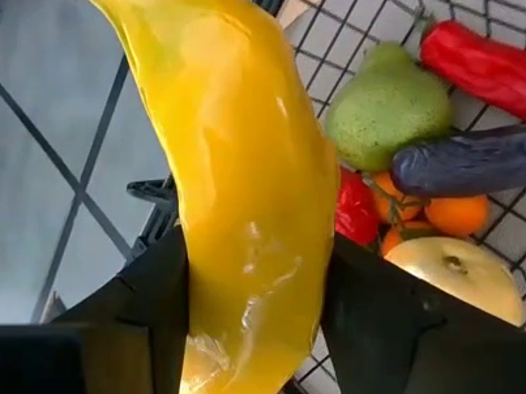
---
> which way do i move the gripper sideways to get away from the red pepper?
left
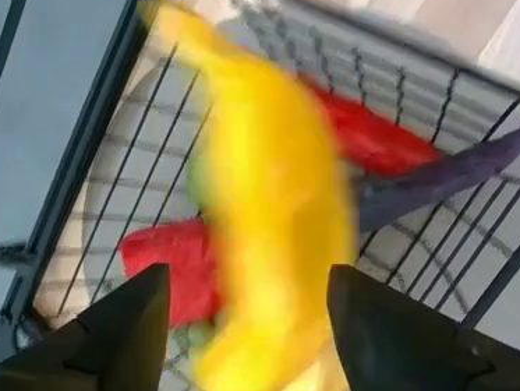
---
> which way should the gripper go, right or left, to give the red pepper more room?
right
